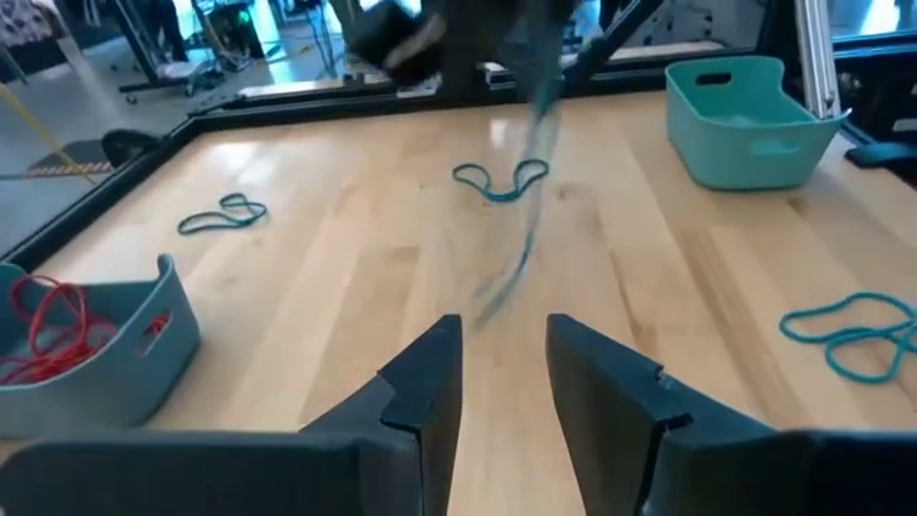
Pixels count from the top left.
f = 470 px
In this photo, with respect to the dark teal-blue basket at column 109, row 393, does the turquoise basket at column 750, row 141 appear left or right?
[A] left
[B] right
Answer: B
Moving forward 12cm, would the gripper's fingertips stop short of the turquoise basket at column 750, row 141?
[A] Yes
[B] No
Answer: A
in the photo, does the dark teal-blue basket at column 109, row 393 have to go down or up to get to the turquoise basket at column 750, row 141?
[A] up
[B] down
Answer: A
